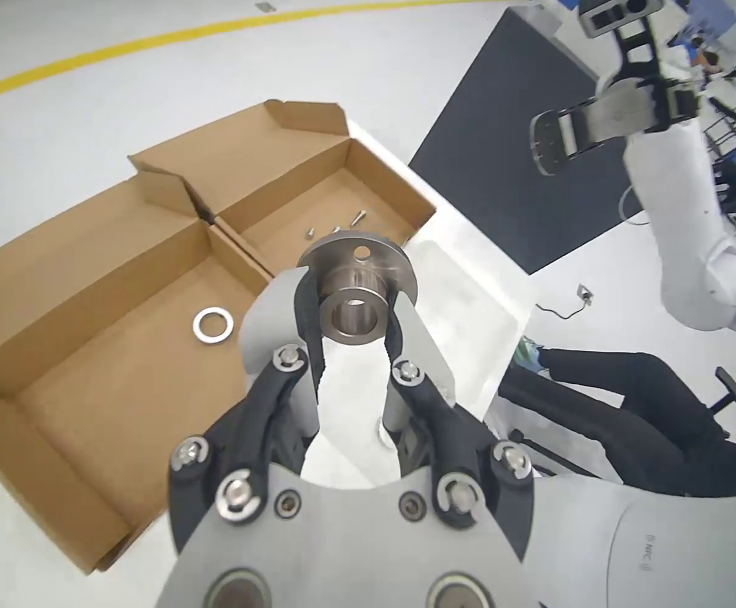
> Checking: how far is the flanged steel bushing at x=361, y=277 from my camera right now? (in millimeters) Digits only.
126
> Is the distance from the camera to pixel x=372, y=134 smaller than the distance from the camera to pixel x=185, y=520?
Nope
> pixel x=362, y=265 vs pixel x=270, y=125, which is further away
pixel x=270, y=125
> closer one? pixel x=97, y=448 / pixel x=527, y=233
pixel x=97, y=448
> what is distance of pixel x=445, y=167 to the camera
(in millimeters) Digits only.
1266
